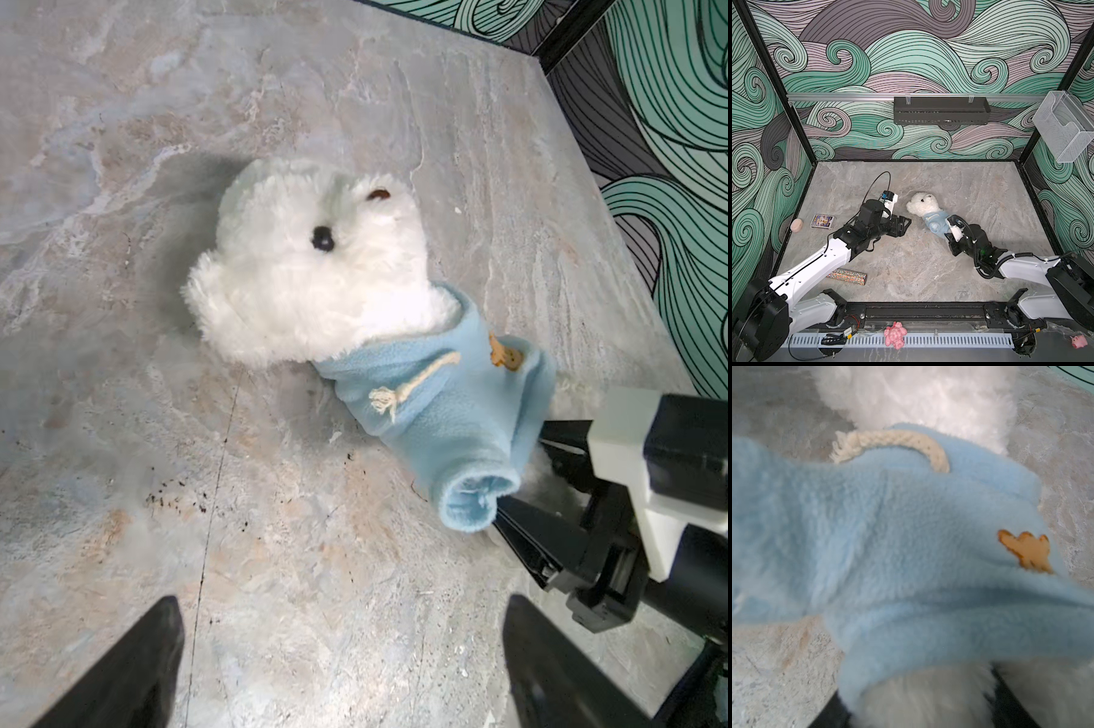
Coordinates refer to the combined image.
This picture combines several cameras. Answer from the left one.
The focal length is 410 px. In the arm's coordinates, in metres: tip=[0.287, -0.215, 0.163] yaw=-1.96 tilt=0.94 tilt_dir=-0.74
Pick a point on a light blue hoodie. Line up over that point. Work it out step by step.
Light blue hoodie: pixel (439, 406)
Spot straight below the gripper: (216, 583)
Error right in the image ≈ 0.095 m
Error up in the image ≈ 0.083 m
Image right, in the arm's axes = (cos(yaw), sin(yaw)) = (cos(-1.96), sin(-1.96)) = (-0.379, -0.925)
Image up, in the arm's axes = (-sin(yaw), cos(yaw)) = (0.925, -0.379)
Move = error right * image right + error up * image up = 0.095 * (-0.379, -0.925) + 0.083 * (0.925, -0.379) = (0.041, -0.119) m
Target = tip + move = (0.287, -0.215) + (0.041, -0.119) = (0.328, -0.334) m
Length of the move = sqrt(0.041^2 + (-0.119)^2) = 0.126 m
Lined up before the move (within 0.02 m)? 0.126 >= 0.02, so no
